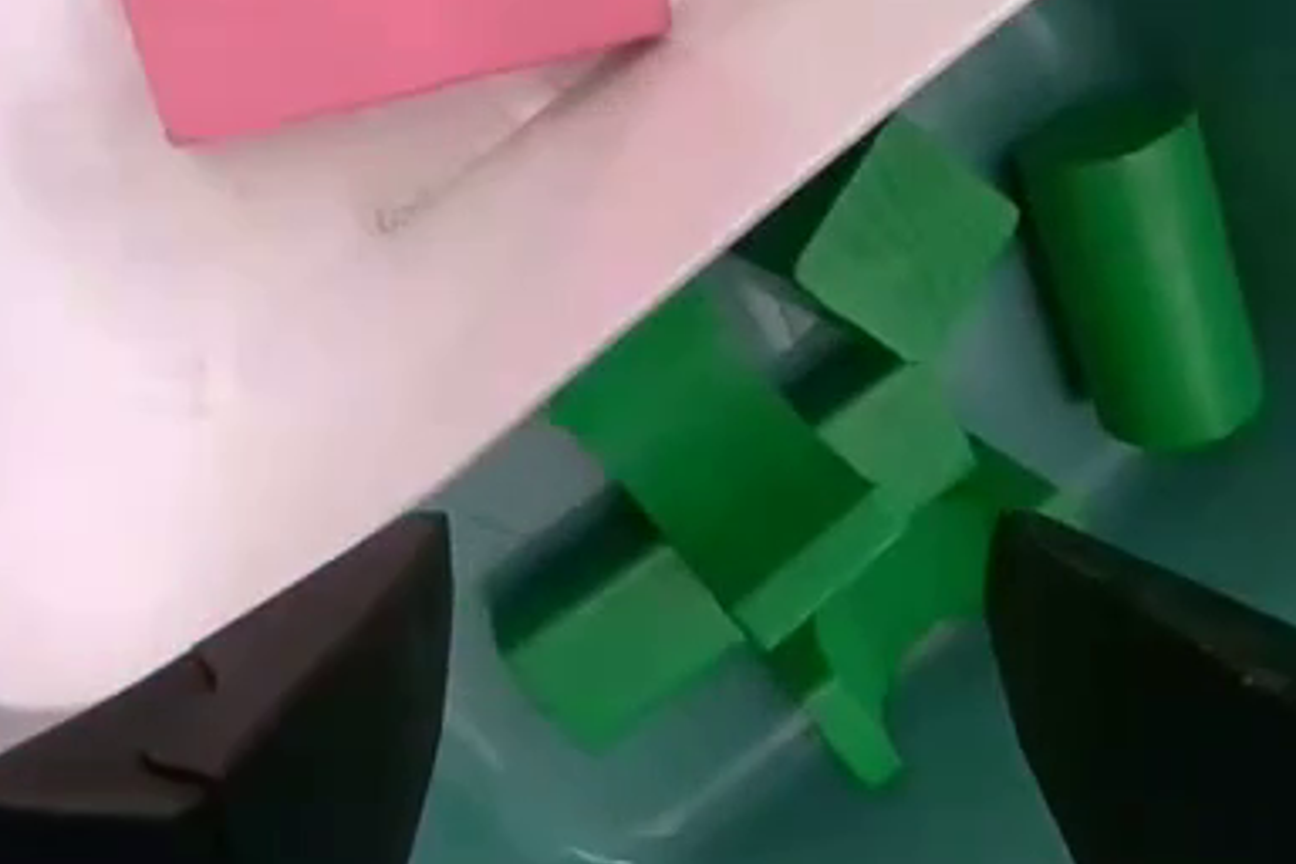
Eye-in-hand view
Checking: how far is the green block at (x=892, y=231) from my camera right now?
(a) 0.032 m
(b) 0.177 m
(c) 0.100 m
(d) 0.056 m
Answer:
b
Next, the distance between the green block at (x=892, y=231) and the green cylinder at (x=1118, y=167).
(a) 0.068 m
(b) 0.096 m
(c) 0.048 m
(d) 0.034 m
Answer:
c
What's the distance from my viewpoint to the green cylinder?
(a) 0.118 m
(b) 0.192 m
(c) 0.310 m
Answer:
b
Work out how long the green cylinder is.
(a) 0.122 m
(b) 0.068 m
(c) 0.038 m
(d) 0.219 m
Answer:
b
